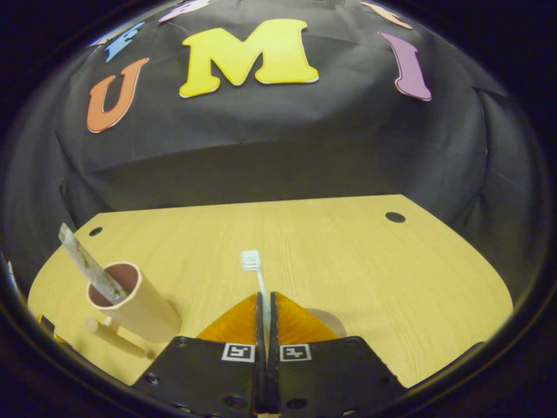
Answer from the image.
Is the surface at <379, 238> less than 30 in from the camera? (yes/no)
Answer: yes
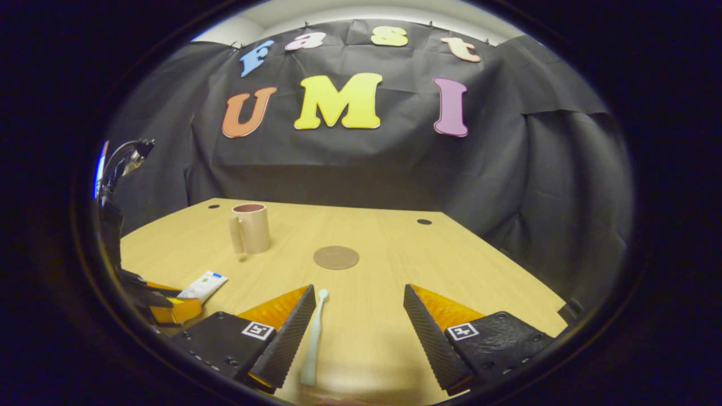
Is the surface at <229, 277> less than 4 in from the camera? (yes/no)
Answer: no
